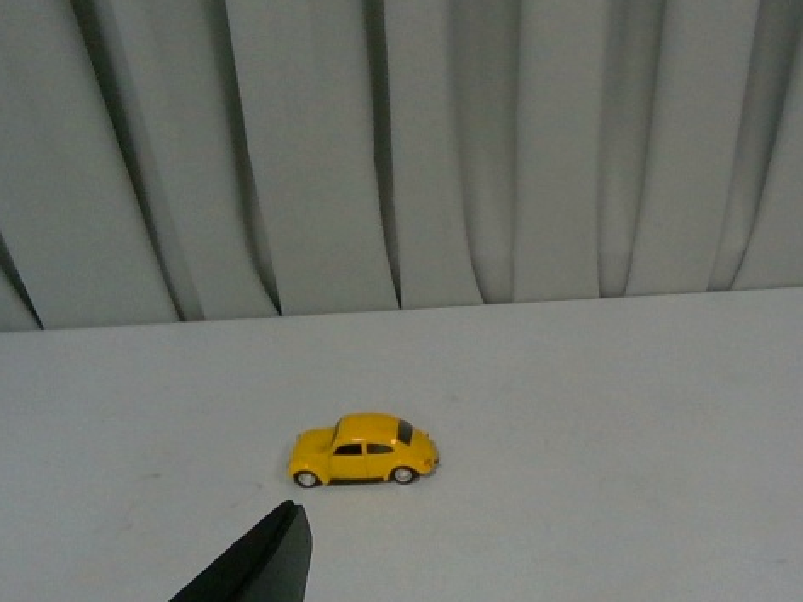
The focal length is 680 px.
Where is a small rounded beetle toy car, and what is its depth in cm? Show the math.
Position in the image: (370, 446)
Endpoints: (292, 452), (433, 446)
Size in the image = sqrt((433 - 292)^2 + (452 - 446)^2) = 141 px
Physical size: about 10.0 cm
Distance from the camera = focal length * physical size / size in the image = 680 * 10.0 / 141 = 48.2 cm
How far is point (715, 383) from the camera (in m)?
0.627
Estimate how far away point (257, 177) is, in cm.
60.4
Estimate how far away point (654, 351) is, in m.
0.682
